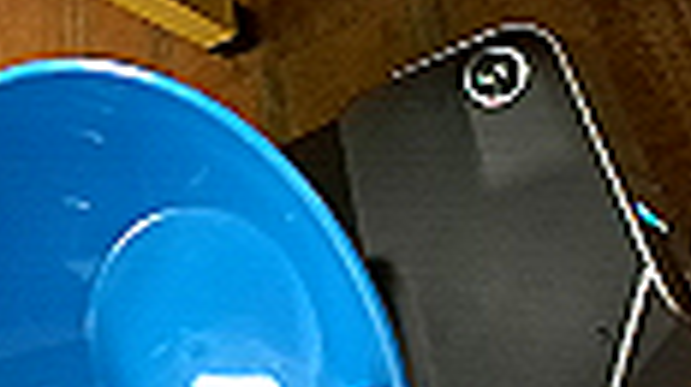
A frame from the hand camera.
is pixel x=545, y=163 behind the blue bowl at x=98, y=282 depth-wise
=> Yes
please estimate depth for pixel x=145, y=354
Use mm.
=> 180 millimeters
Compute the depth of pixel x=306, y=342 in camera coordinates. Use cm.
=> 16.3 centimeters
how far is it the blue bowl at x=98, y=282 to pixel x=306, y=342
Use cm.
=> 8.2 centimeters
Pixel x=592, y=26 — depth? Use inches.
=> 29.3 inches
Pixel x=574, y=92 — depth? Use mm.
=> 465 millimeters
